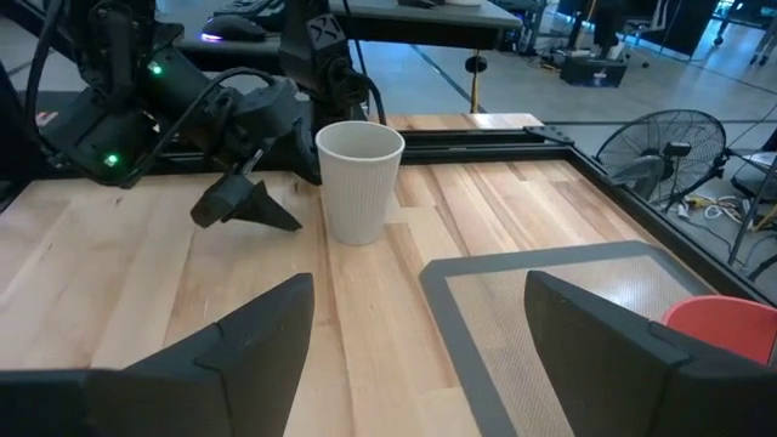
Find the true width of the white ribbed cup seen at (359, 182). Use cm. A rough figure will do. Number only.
7

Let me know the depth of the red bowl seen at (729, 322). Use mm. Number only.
290

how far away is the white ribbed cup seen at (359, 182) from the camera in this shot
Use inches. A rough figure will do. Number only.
14

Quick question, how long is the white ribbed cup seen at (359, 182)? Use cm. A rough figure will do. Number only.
13

